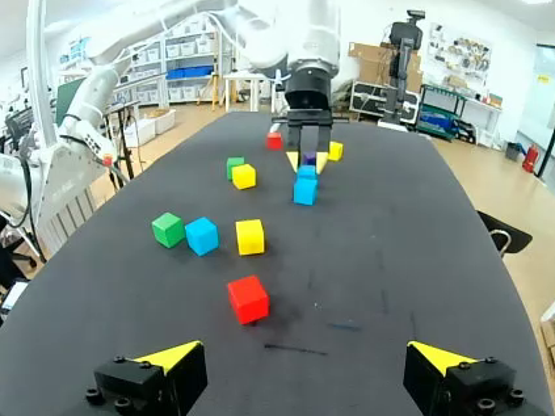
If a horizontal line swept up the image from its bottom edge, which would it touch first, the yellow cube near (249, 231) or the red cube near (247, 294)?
The red cube.
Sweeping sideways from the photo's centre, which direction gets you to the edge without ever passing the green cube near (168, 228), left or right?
Right.
